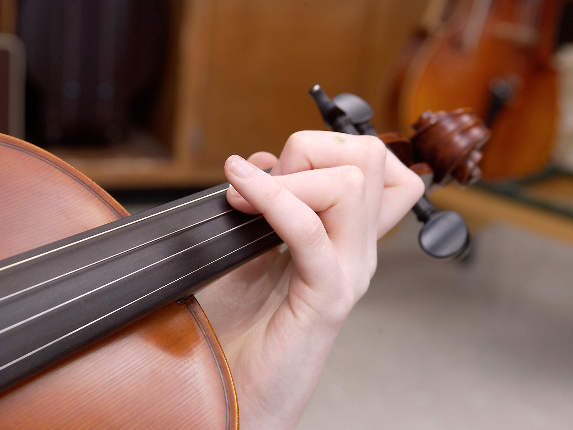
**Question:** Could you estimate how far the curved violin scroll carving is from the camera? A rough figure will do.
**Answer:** 15 in.

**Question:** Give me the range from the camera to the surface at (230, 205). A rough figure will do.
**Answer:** 13 in.

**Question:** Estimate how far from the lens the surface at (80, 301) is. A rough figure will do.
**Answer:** 12 in.

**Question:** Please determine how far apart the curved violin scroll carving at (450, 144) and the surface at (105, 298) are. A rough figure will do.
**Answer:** 7 in.

